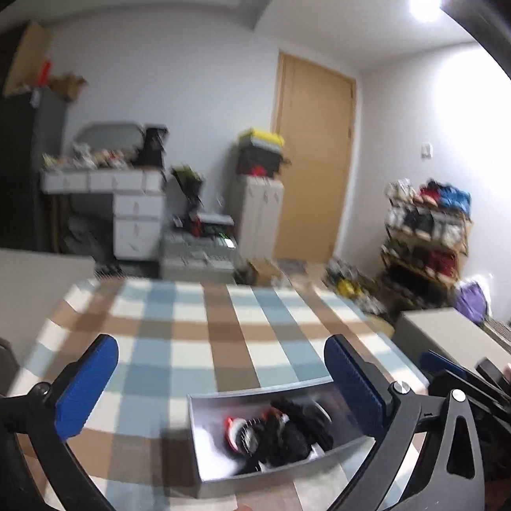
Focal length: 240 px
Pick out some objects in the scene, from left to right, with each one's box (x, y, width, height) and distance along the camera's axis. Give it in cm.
- white cabinet: [114, 219, 48, 42]; 161.8 cm
- white open box: [189, 378, 179, 120]; 19.0 cm
- white cabinet: [229, 176, 55, 84]; 159.7 cm
- cardboard box: [247, 259, 36, 28]; 148.2 cm
- wooden door: [274, 53, 81, 208]; 186.5 cm
- shoe: [385, 207, 16, 21]; 135.6 cm
- shoe: [401, 209, 19, 26]; 115.5 cm
- shoe: [411, 246, 20, 24]; 116.9 cm
- shoe: [415, 212, 19, 29]; 106.5 cm

